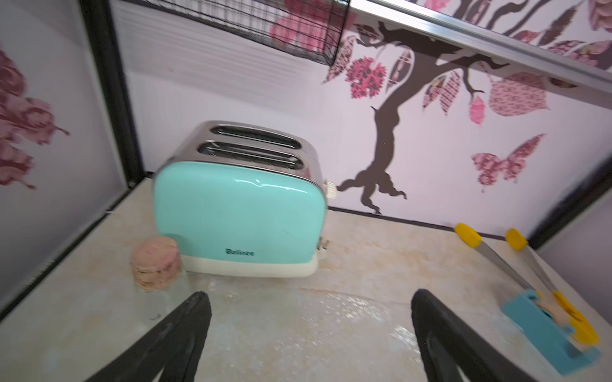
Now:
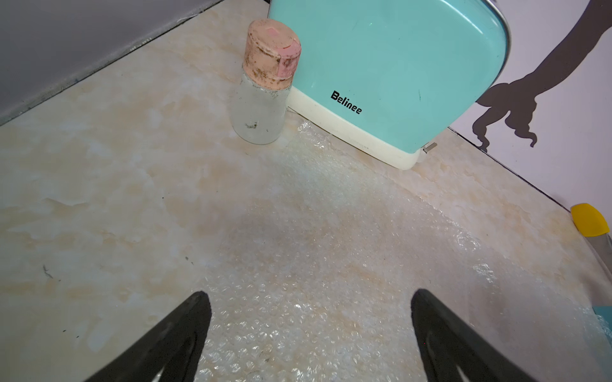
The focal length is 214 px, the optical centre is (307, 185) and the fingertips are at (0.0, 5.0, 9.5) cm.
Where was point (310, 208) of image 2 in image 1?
[231, 365]
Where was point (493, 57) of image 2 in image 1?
[316, 197]
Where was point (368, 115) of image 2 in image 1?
[261, 252]
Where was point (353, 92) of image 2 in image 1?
[241, 244]
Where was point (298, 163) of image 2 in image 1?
[213, 321]
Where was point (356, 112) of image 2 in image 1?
[250, 255]
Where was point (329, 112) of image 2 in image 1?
[230, 262]
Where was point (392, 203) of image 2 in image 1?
[308, 312]
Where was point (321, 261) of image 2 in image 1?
out of view
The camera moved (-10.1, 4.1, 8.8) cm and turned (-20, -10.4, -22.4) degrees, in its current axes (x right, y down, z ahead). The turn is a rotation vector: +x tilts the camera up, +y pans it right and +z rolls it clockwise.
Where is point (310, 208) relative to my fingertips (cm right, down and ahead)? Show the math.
Same point in image 1: (231, 365)
Lens distortion: small
Without the rotation = (231, 365) rotated by (20, 10.4, 22.4) degrees = (245, 234)
Parallax in x = 245 - 310 = -65 px
Pixels from centre = 245 - 307 = -62 px
Depth = (focal length * move right - pixels from centre * move ahead) / parallax = (214 * (-10.1) - (-62) * 8.8) / (-65) = (-2161.4 - (-545.6)) / (-65) = -1615.8 / (-65) = 24.9 cm
Right of the camera = (x - centre x) * depth / focal length = (310 - 307) * 24.9 / 214 = 0.3 cm
Down from the camera = (y - centre y) * depth / focal length = (208 - 185) * 24.9 / 214 = 2.7 cm
Offset = (right, down, depth) - fingertips = (0.3, 2.7, 24.9) - (0.0, 5.0, 9.5) = (0.3, -2.3, 15.4) cm
Would the fingertips close on that exact spot? no
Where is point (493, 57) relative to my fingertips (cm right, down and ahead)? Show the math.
Same point in image 1: (316, 197)
Lens distortion: small
Without the rotation = (316, 197) rotated by (20, 10.4, 22.4) degrees = (366, 132)
Parallax in x = 366 - 493 = -127 px
Pixels from centre = 366 - 307 = 59 px
Depth = (focal length * move right - pixels from centre * move ahead) / parallax = (214 * (-10.1) - 59 * 8.8) / (-127) = (-2161.4 - 519.2) / (-127) = -2680.6 / (-127) = 21.1 cm
Right of the camera: about 18.4 cm
Down from the camera: about -11.8 cm
Offset = (right, down, depth) - fingertips = (18.4, -11.8, 21.1) - (0.0, 5.0, 9.5) = (18.4, -16.8, 11.6) cm
Would the fingertips close on that exact spot? no
